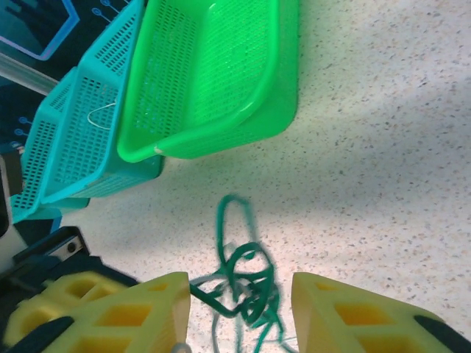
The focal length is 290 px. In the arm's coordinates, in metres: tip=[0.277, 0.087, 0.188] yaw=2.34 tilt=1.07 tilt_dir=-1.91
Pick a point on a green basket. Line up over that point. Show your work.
Green basket: at (213, 84)
Where the gripper would land: (389, 301)
Gap right in the image ≈ -0.181 m
Gap up in the image ≈ 0.315 m
Image right, in the arm's axes = (cos(yaw), sin(yaw)) = (cos(2.34), sin(2.34)) = (-0.696, 0.718)
Image up, in the arm's axes = (-sin(yaw), cos(yaw)) = (-0.718, -0.696)
Move = gap right · image right + gap up · image up = -0.181 · (-0.696, 0.718) + 0.315 · (-0.718, -0.696) = (-0.100, -0.349) m
New position = tip + move = (0.277, 0.087) + (-0.100, -0.349) = (0.177, -0.262) m
Length of the move = √((-0.100)² + (-0.349)²) = 0.363 m
Lined up already (within 0.02 m)? 0.363 ≥ 0.02, so no
